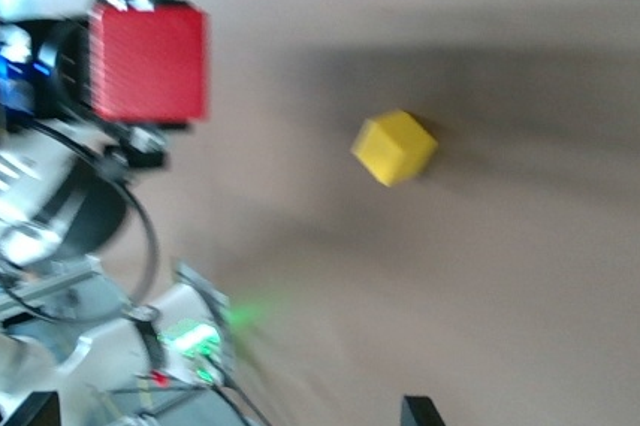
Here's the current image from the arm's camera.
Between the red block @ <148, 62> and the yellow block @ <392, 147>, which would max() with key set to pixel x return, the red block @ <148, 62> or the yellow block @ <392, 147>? the yellow block
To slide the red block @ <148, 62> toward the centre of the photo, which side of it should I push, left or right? left
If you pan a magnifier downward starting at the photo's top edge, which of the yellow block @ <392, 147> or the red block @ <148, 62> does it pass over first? the red block
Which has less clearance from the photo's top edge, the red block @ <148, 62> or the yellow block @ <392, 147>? the red block
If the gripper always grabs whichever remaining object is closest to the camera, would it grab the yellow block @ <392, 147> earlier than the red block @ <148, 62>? no
